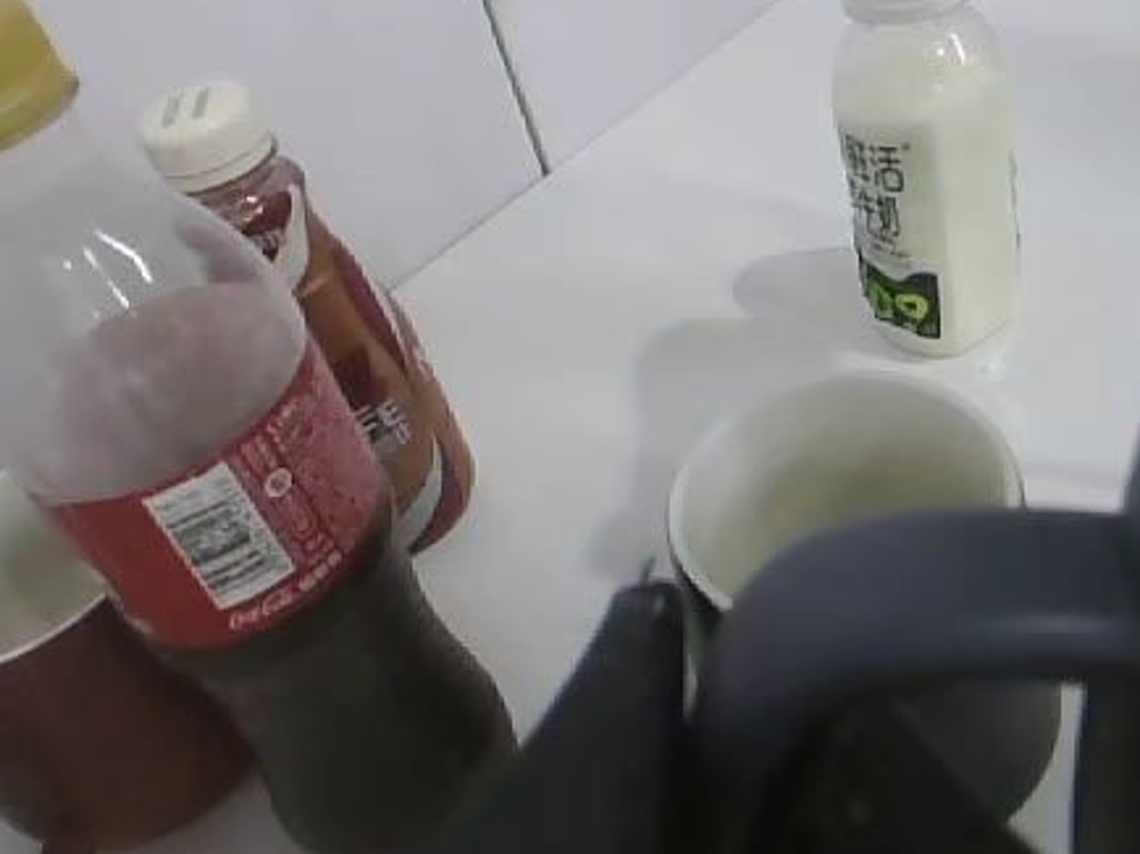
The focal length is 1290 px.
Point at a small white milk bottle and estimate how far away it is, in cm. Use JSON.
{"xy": [925, 145], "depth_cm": 39.7}
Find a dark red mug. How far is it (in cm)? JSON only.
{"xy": [9, 671], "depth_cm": 31.0}
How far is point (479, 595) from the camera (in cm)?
40.3
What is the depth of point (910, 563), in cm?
8.5
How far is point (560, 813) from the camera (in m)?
0.080
